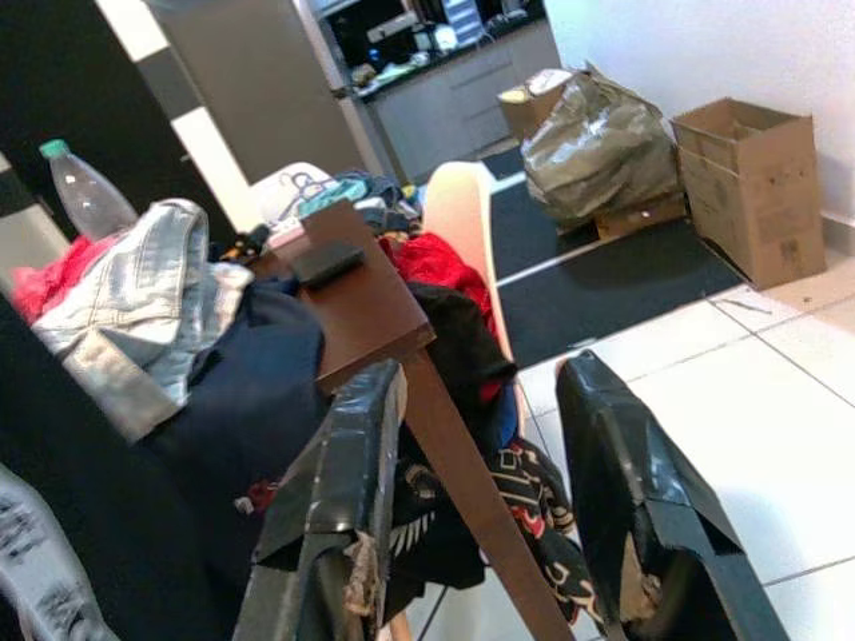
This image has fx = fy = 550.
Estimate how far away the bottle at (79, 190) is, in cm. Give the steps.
Actual span ~ 7.4 cm
Edges: (63, 205), (101, 173)
Apparent span = sqrt((101 - 63)**2 + (205 - 173)**2) = 50 px
Distance = focal length * actual span / apparent span = 550 * 7.4 / 50 = 81.4 cm
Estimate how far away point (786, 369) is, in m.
1.062
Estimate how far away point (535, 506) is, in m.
0.578
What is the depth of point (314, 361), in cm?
40.5
